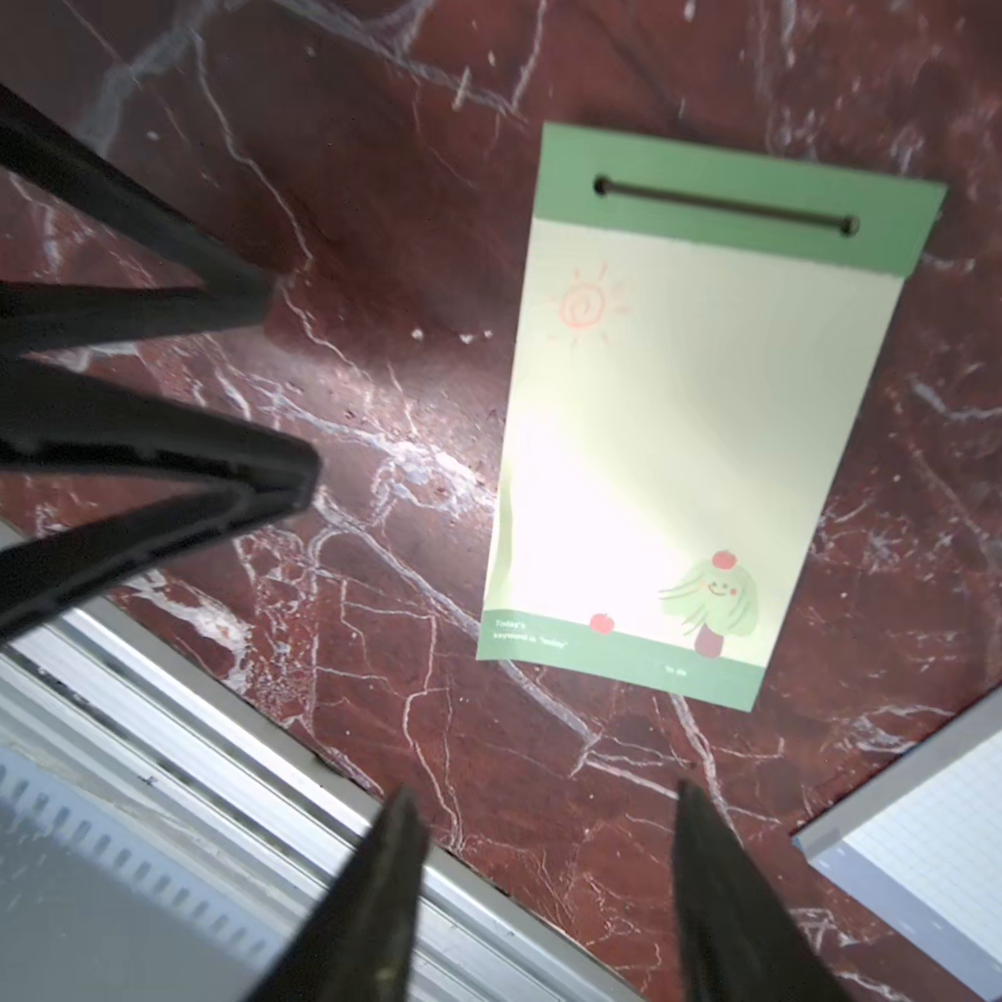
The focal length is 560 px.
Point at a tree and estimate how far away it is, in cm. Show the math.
Position in the image: (715, 602)
Opposite edges: (686, 628), (751, 576)
Size in the image = √((751 - 686)² + (628 - 576)²) = 83 px
Actual size ≈ 2.5 cm
Depth = focal length × actual size / size in the image = 560 × 2.5 / 83 = 16.9 cm
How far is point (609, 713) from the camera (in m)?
0.21
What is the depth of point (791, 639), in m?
0.19
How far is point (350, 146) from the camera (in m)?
0.16
